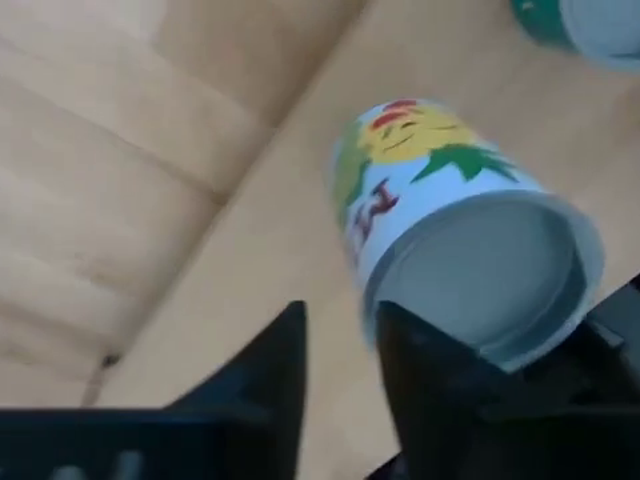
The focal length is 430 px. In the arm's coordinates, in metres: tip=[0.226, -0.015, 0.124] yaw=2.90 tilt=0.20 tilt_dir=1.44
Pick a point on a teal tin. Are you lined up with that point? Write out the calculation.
Teal tin: at (639, 35)
Spot straight below the gripper: (335, 234)
Gap right in the image ≈ 0.098 m
Gap up in the image ≈ 0.057 m
Image right, in the arm's axes = (cos(yaw), sin(yaw)) = (cos(2.90), sin(2.90)) = (-0.971, 0.239)
Image up, in the arm's axes = (-sin(yaw), cos(yaw)) = (-0.239, -0.971)
Move = gap right × image right + gap up × image up = 0.098 × (-0.971, 0.239) + 0.057 × (-0.239, -0.971) = (-0.109, -0.032) m
New position = tip + move = (0.226, -0.015) + (-0.109, -0.032) = (0.117, -0.047) m
Length of the move = √((-0.109)² + (-0.032)²) = 0.114 m
Lined up (within 0.02 m)? 0.114 ≥ 0.02, so no
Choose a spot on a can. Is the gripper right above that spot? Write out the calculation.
Can: at (474, 248)
Spot straight below the gripper: (335, 234)
Gap right in the image ≈ 0.037 m
Gap up in the image ≈ 0.008 m (measured in the arm's xy plane; from this camera angle, the point appears below the landing spot)
Image right, in the arm's axes = (cos(yaw), sin(yaw)) = (cos(2.90), sin(2.90)) = (-0.971, 0.239)
Image up, in the arm's axes = (-sin(yaw), cos(yaw)) = (-0.239, -0.971)
Move = gap right × image right + gap up × image up = 0.037 × (-0.971, 0.239) + 0.008 × (-0.239, -0.971) = (-0.038, 0.001) m
New position = tip + move = (0.226, -0.015) + (-0.038, 0.001) = (0.188, -0.014) m
Length of the move = √((-0.038)² + 0.001²) = 0.038 m
Lined up (within 0.02 m)? 0.038 ≥ 0.02, so no
